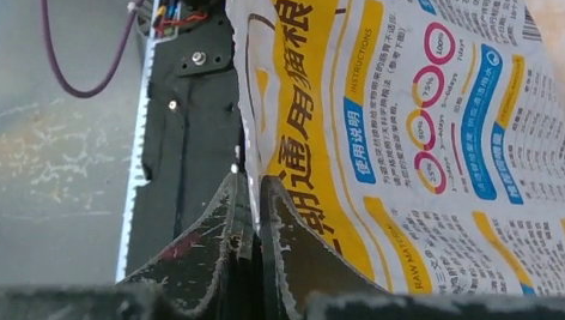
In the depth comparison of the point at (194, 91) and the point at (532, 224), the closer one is the point at (532, 224).
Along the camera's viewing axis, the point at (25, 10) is 686mm out.
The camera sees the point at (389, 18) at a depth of 197mm.
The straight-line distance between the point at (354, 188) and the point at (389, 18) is 69mm.
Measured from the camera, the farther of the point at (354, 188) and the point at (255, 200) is the point at (354, 188).
